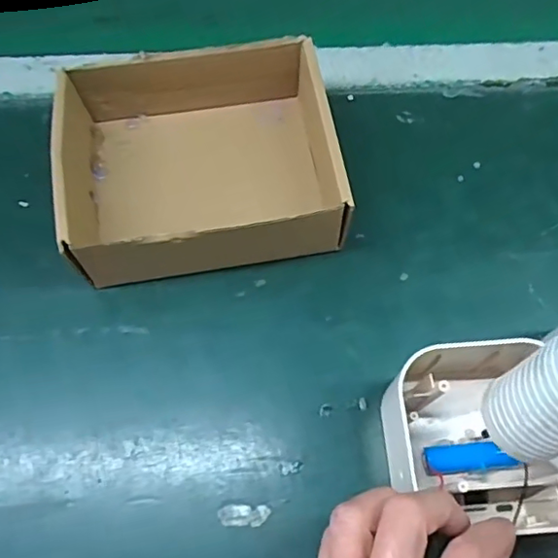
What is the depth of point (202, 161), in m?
0.337
